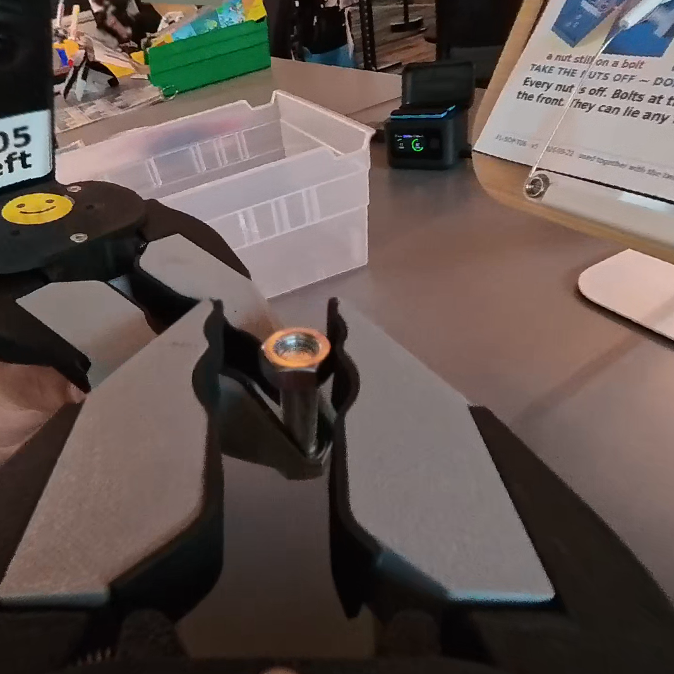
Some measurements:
Q: camera to pixel (655, 170) distance pls
A: Approx. 23.5 cm.
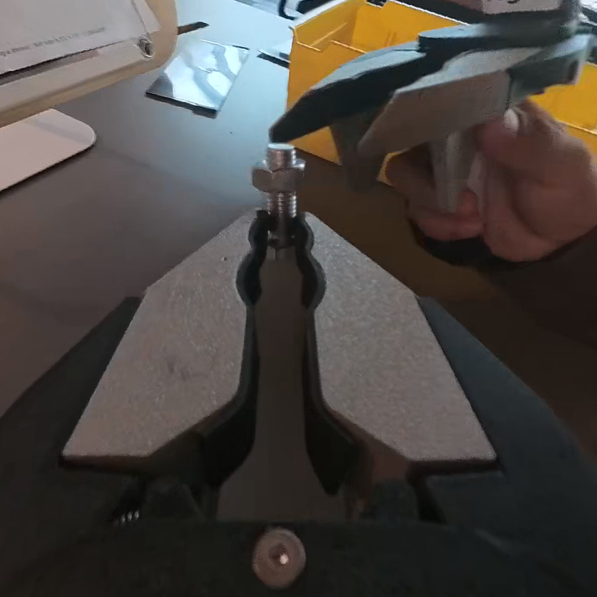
Q: camera to pixel (15, 361) distance pls
A: Approx. 20.7 cm.
